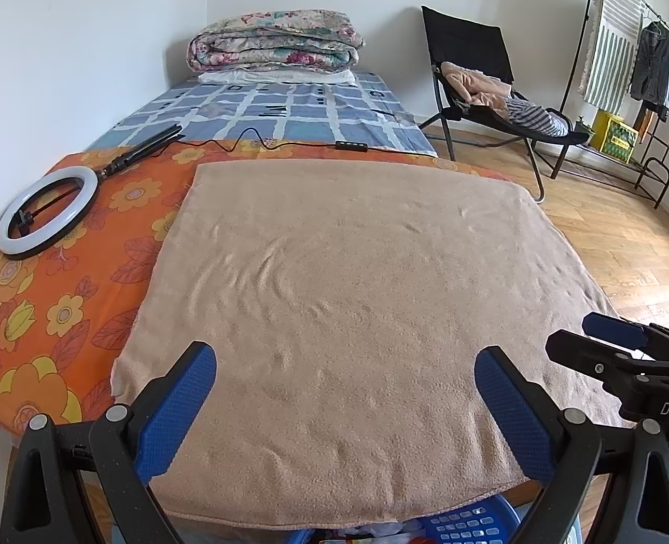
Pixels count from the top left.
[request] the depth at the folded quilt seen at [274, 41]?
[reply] 1.018 m.
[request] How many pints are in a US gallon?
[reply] 8 pints
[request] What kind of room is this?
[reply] It looks like a bedroom with a wooden floor and white walls.
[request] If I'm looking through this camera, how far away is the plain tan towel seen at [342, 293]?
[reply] 0.345 m.
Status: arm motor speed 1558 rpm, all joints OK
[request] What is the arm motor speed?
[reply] 1558 rpm
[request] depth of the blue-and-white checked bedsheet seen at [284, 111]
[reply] 0.850 m.
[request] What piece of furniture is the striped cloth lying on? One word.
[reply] Chair
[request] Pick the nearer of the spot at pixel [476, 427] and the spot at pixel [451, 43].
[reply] The spot at pixel [476, 427].
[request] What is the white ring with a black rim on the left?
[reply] It is a ring light.
